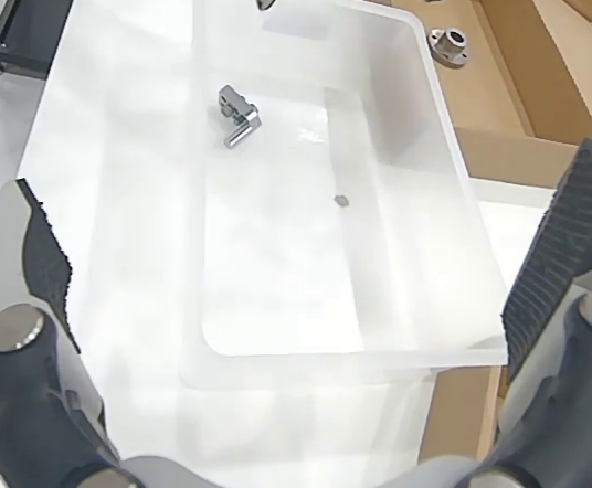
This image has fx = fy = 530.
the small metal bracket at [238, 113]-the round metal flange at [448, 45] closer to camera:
The small metal bracket.
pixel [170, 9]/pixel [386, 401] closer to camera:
Pixel [386, 401].
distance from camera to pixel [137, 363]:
327 millimetres.
